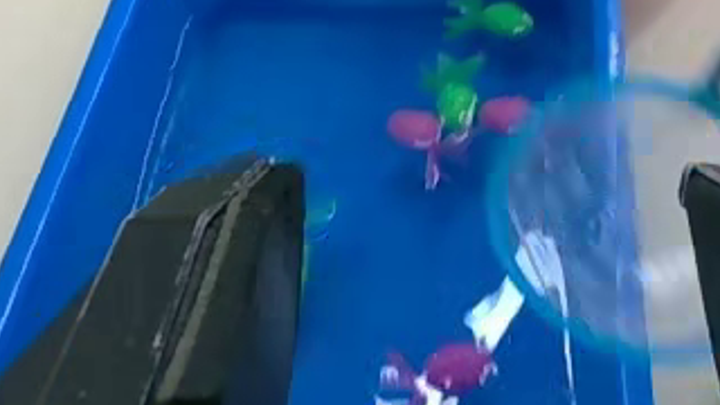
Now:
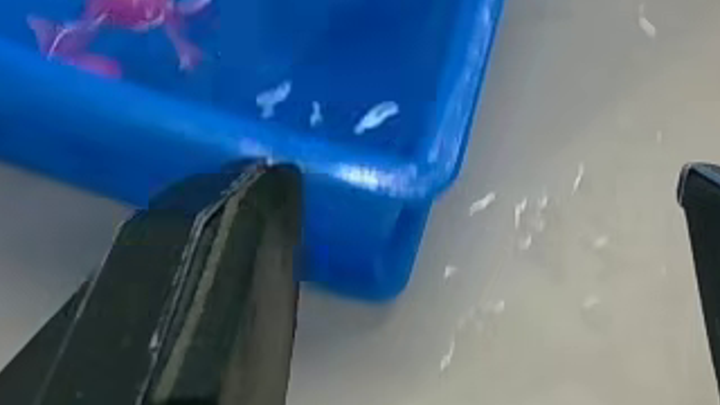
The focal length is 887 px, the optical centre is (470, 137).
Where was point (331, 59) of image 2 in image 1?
out of view
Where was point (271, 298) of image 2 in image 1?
on the gripper
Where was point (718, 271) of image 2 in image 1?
on the gripper
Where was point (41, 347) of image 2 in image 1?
on the gripper
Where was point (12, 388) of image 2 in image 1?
on the gripper
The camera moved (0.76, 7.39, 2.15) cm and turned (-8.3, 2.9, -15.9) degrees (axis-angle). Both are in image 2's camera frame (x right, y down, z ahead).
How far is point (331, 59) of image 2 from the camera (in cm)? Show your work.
Match in image 1: out of view, so can't triangulate
Estimated depth ~ 27.4 cm
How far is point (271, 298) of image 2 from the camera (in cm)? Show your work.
Match in image 1: it moves with the camera, so can't triangulate
Estimated depth ~ 7.7 cm
